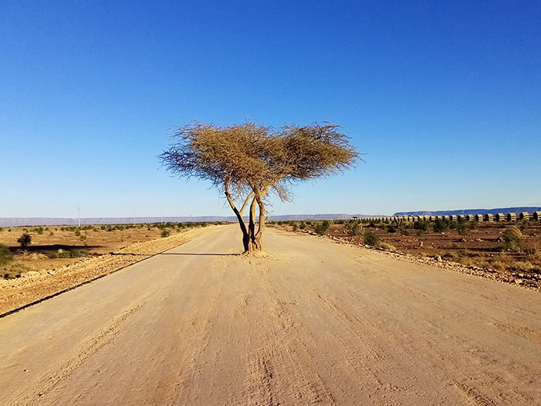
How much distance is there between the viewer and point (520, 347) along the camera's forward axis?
5.96 metres

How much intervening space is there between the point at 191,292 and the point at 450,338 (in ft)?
22.5

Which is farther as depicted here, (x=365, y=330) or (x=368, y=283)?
(x=368, y=283)

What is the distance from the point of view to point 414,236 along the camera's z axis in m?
41.2

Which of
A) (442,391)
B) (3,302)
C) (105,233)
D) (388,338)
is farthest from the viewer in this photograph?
(105,233)

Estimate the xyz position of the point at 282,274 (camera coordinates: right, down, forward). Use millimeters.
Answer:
(415, 2399, 15009)

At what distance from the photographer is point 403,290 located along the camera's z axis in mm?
11005

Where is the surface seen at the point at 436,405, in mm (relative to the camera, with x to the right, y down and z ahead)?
(1613, 1966, 4223)

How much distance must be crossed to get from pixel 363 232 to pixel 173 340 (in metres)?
44.9

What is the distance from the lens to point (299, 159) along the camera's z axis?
22399 mm

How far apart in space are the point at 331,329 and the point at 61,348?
4.18m

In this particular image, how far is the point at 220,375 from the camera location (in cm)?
531

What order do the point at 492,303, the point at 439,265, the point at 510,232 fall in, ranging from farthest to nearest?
the point at 510,232 > the point at 439,265 > the point at 492,303

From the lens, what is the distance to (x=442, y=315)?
8066 mm

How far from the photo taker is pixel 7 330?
8.11 meters

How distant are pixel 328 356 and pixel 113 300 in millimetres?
6603

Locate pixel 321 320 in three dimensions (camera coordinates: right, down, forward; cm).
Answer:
(93, 213, 804)

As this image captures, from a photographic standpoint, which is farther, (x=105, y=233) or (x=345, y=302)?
(x=105, y=233)

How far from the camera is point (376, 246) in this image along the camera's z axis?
29.2 m

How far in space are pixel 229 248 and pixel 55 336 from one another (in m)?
21.2

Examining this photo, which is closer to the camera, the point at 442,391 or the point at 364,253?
the point at 442,391

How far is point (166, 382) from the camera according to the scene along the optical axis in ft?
16.9

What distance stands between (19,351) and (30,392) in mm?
1971
